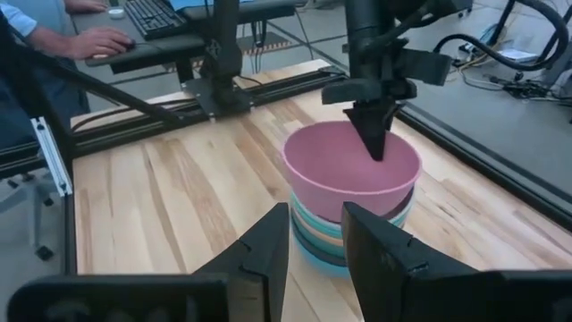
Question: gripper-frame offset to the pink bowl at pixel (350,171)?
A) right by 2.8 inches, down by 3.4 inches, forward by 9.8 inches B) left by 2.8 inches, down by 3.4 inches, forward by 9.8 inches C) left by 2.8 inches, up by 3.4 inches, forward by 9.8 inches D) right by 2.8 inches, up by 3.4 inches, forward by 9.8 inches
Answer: A

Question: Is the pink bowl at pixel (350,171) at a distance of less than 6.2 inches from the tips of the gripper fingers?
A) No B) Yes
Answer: A

